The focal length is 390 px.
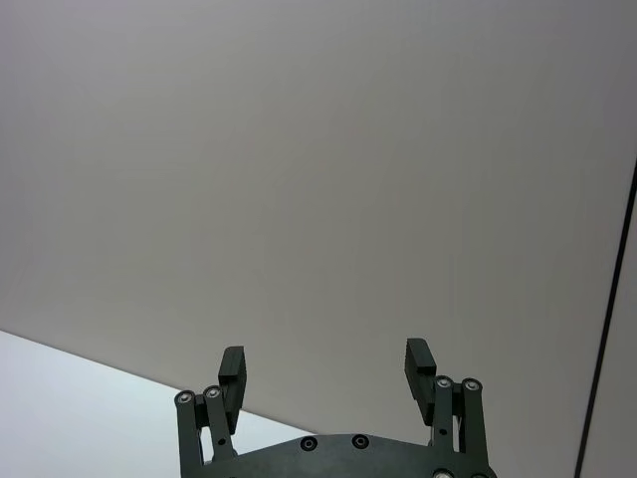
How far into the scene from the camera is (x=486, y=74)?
1.192ft

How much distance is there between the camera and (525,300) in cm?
37.8

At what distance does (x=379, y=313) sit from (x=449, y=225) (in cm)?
12.3

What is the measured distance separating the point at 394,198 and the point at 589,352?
234mm

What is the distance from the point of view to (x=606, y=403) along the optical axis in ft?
1.194

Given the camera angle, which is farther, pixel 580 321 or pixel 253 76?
pixel 253 76

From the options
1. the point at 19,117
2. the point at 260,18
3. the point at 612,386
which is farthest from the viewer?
the point at 19,117

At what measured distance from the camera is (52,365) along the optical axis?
0.561 meters

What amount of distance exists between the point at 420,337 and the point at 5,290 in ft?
2.308

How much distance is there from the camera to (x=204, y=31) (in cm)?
46.0

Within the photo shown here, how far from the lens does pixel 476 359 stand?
0.404 meters

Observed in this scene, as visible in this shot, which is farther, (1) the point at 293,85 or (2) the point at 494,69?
(1) the point at 293,85

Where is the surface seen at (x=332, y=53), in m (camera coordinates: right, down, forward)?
(0.013, -0.198, 0.415)

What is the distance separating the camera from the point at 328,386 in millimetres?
475

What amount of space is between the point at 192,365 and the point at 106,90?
391 mm

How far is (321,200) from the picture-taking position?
0.443 metres

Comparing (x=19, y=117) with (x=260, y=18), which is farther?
(x=19, y=117)

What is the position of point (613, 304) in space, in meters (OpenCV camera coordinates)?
(0.266, 0.059, 0.351)

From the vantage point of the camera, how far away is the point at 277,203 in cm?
46.6

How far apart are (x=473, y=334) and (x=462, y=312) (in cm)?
2.5

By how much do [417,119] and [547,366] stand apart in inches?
10.83

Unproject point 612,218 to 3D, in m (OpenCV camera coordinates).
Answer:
(0.258, -0.018, 0.342)

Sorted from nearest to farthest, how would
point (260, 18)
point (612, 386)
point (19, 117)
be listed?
point (612, 386) → point (260, 18) → point (19, 117)
